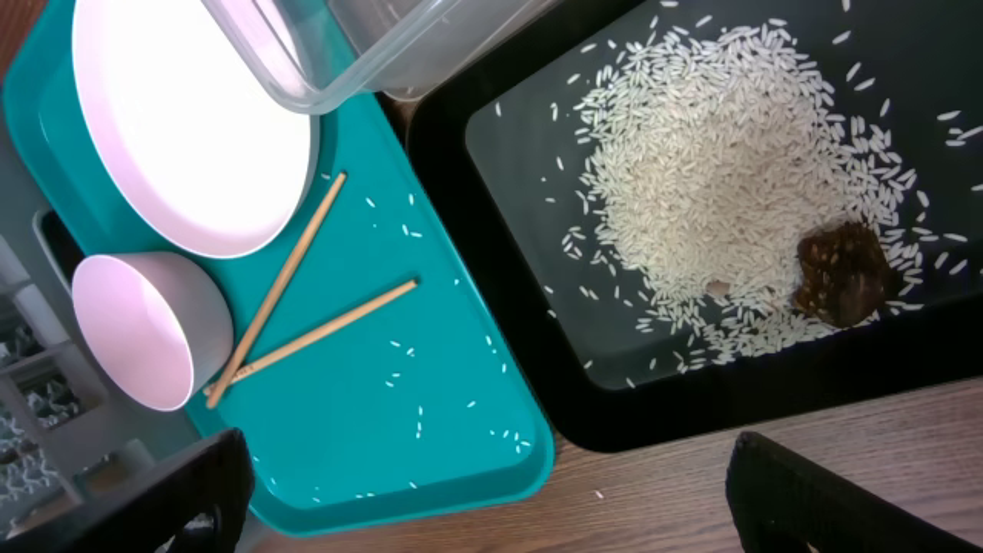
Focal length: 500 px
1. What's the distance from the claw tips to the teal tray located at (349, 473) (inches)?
Roughly 12.6 in
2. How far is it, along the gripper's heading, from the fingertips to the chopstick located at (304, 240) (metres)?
Roughly 0.217 m
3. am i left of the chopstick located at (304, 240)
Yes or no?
No
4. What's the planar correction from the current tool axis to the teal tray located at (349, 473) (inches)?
Left by 4.2 in and down by 8.7 in
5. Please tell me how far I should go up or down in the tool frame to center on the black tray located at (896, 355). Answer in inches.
Down by 1.8 in
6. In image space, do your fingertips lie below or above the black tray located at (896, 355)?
Below
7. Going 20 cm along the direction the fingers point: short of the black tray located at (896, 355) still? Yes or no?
No
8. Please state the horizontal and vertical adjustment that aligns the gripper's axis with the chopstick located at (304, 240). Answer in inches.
Left by 4.5 in and down by 1.5 in
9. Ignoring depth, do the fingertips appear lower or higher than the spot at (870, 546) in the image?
Higher
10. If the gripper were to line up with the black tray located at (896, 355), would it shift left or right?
Right
